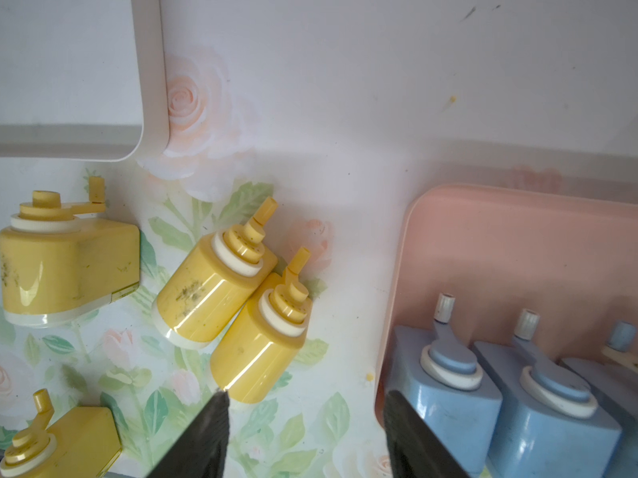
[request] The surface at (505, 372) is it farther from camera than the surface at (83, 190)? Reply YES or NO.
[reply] NO
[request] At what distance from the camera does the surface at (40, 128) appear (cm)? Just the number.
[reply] 22.9
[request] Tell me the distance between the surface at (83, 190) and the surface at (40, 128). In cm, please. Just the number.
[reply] 6.0
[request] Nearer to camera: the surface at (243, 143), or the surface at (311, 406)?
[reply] surface at (243, 143)
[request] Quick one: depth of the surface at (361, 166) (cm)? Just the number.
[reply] 21.6
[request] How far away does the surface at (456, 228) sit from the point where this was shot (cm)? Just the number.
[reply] 21.6
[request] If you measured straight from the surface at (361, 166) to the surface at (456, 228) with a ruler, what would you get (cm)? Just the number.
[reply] 8.7
